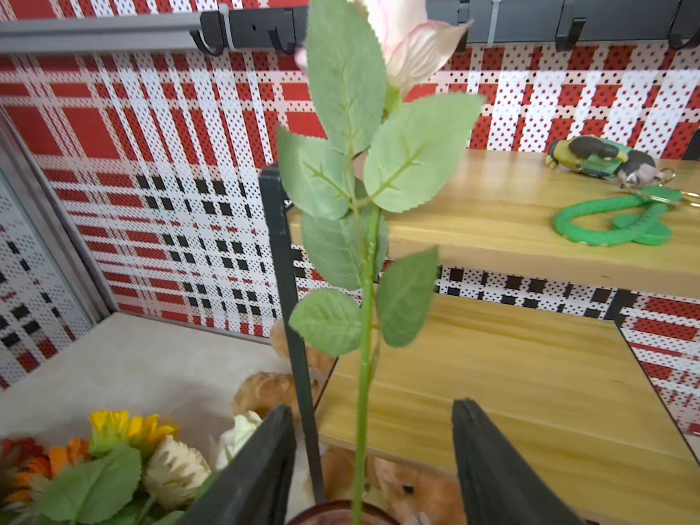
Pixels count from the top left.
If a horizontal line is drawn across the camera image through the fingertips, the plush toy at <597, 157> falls above it.
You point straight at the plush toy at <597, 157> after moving 5.7in to the right and 2.2in up.
